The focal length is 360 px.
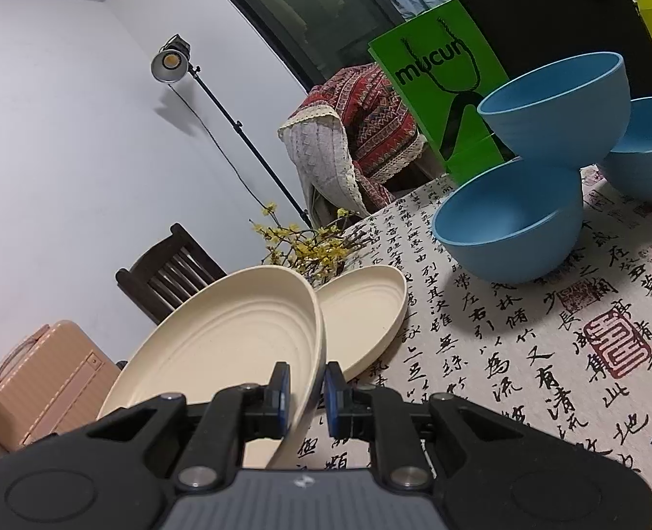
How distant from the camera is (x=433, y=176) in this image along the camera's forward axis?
1.197m

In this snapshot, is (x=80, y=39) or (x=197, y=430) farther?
(x=80, y=39)

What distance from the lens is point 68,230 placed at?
889mm

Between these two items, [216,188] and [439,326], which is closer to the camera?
[439,326]

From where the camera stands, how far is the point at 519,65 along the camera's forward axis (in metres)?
0.436

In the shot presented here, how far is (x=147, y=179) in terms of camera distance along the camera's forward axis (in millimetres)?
1331

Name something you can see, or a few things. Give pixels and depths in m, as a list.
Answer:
- green bag [440, 82]: 0.486 m

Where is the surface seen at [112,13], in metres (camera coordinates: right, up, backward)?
(-1.335, 1.661, -1.593)

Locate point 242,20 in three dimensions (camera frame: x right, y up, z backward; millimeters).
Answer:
(-442, 1385, -1645)

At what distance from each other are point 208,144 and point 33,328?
1497mm

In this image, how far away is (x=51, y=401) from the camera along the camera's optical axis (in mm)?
491

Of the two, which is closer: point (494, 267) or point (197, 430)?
point (197, 430)

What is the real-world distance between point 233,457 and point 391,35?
57.2 cm

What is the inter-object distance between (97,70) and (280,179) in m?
1.145

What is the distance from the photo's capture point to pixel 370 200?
96.5cm

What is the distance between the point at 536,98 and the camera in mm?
299

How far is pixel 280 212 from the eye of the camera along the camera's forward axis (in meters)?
1.987

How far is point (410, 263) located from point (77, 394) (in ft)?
2.130
